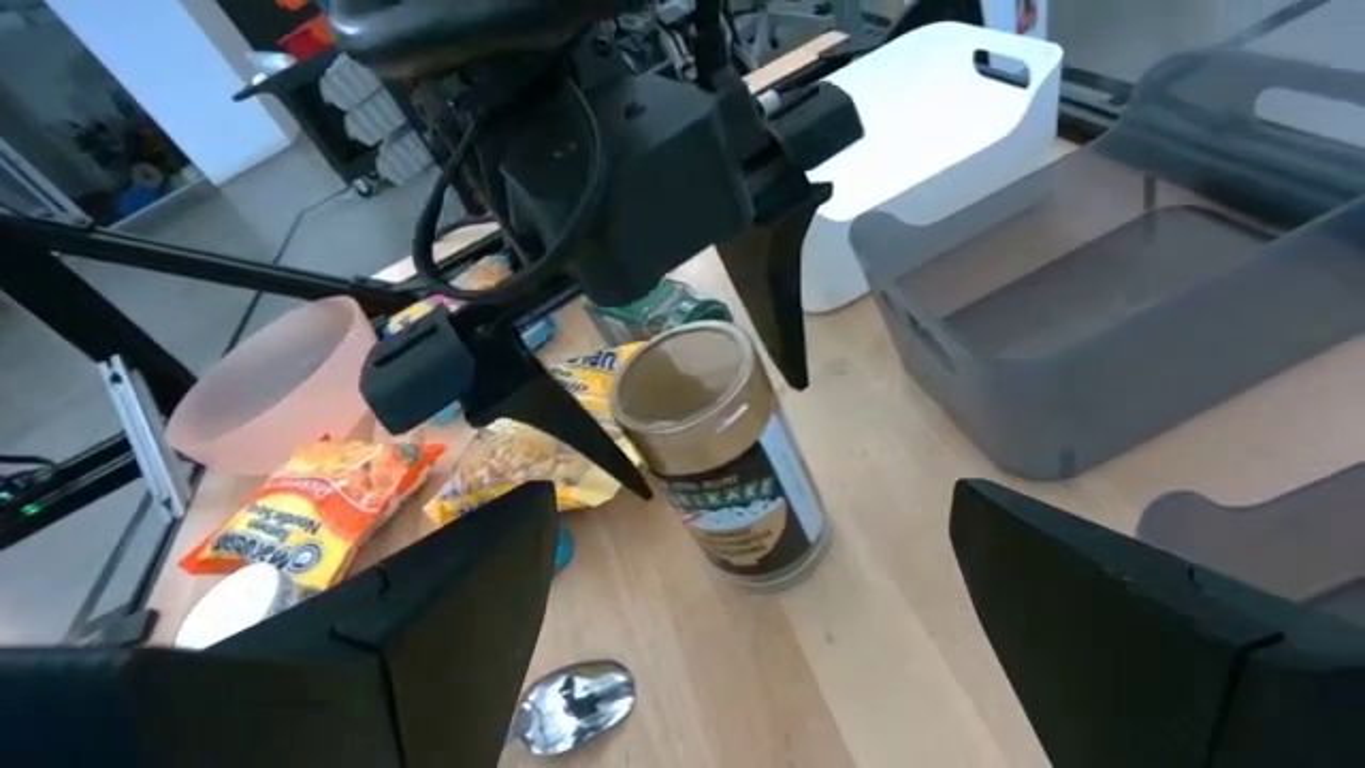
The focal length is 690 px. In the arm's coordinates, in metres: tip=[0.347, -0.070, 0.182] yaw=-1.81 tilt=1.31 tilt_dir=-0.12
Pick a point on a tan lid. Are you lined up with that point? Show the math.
Tan lid: pixel (715, 461)
Where the gripper would land if lowered straight down: below the picture
Offset right in the picture ≈ -0.036 m
Offset up in the picture ≈ 0.104 m
Picture right, in the arm's axes = (cos(yaw), sin(yaw)) = (cos(-1.81), sin(-1.81)) = (-0.237, -0.972)
Picture up, in the arm's axes = (-sin(yaw), cos(yaw)) = (0.972, -0.237)
Move = offset right × picture right + offset up × picture up = -0.036 × (-0.237, -0.972) + 0.104 × (0.972, -0.237) = (0.110, 0.010) m
Goal = tip + move = (0.347, -0.070) + (0.110, 0.010) = (0.457, -0.060) m
Length of the move = √(0.110² + 0.010²) = 0.110 m
Lined up (within 0.02 m)? 0.110 ≥ 0.02, so no
